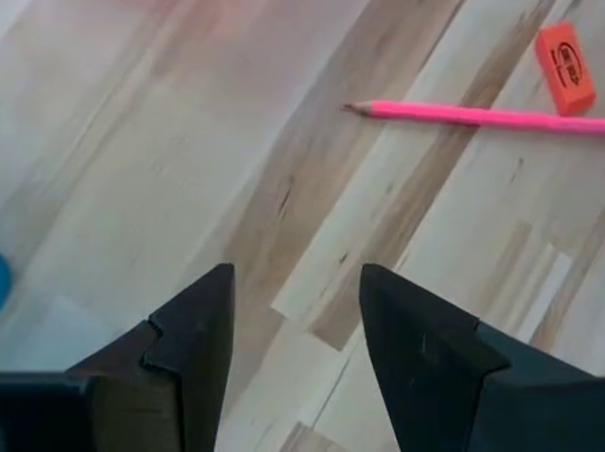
[request] How wide must the gripper open to fit around the orange-pink eraser (mm)?
[reply] 24 mm
[request] Find the real distance, not the image one, between the pink pencil seen at (495, 118) and the orange-pink eraser seen at (564, 69).
a: 111 mm b: 52 mm
[reply] b
[request] The orange-pink eraser, length end to end?
a: 53 mm b: 26 mm c: 13 mm
[reply] a
